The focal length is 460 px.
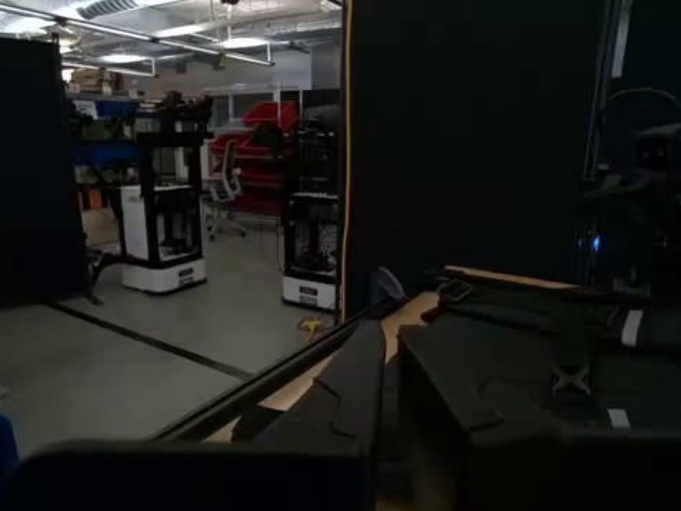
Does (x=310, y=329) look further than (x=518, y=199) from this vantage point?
Yes

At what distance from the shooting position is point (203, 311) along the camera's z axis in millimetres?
3372

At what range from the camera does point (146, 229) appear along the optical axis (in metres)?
3.574

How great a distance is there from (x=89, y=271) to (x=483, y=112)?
3.226 metres

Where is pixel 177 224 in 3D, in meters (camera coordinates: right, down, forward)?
(-1.367, -0.256, 3.861)

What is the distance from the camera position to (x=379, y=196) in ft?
5.454

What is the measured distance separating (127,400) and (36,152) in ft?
6.305

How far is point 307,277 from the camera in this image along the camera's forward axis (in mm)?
3425

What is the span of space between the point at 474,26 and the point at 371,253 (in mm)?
808

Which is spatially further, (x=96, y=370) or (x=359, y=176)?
(x=96, y=370)

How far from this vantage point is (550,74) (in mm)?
1319

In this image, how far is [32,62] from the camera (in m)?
2.959

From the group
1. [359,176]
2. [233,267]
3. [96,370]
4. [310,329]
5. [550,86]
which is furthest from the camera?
[233,267]

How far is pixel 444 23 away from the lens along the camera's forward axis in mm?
1428

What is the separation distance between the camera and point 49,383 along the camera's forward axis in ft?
7.670

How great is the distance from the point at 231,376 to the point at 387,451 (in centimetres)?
223.0

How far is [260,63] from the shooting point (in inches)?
213.94

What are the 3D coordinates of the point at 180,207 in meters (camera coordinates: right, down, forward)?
(-1.324, -0.394, 3.807)

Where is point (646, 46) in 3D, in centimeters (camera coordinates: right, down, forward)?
(80.9, -55.4, 122.7)

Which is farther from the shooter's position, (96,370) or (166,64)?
(166,64)

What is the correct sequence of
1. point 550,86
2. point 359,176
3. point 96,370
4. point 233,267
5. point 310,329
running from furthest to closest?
1. point 233,267
2. point 310,329
3. point 96,370
4. point 359,176
5. point 550,86

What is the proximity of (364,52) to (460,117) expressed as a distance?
40.4 cm

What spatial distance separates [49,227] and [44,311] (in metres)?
0.618
